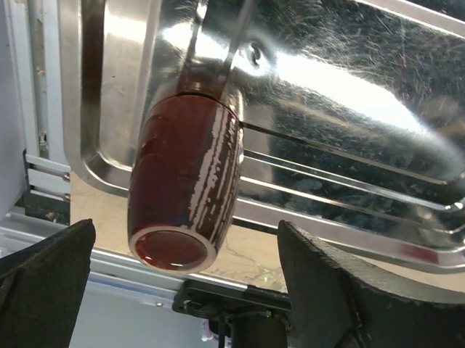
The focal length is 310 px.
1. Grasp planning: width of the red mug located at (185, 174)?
0.054 metres
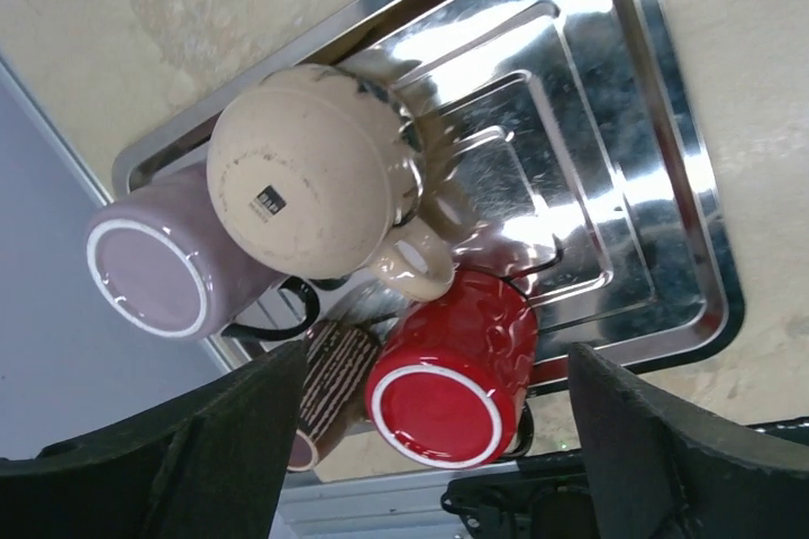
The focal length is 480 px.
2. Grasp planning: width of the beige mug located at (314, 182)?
0.093 metres
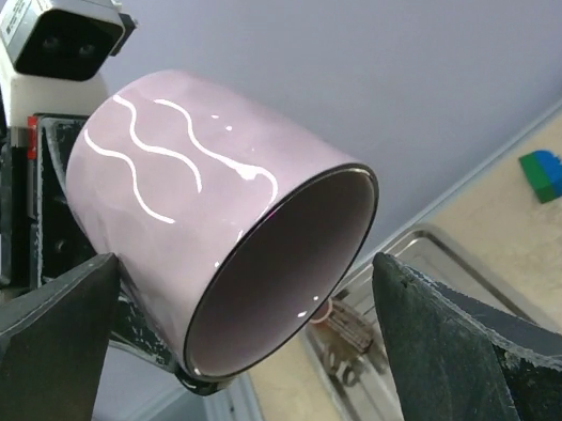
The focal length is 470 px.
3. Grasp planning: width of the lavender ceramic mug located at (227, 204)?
0.075 metres
